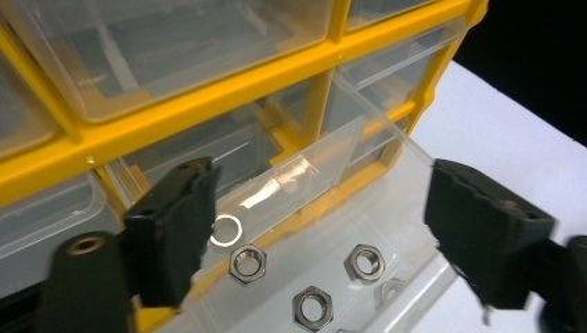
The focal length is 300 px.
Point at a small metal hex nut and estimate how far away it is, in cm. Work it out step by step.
Location: (366, 251)
Edge pixels: (347, 272), (381, 256)
Apparent size = sqrt((381 - 347)^2 + (272 - 256)^2) = 38 px
Actual size: about 2.2 cm
Distance from the camera = focal length * actual size / apparent size = 300 * 2.2 / 38 = 17.4 cm
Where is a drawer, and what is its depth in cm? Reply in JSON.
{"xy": [128, 52], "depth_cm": 9.9}
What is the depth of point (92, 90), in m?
0.100
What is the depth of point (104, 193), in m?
0.120
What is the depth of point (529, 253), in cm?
6.8
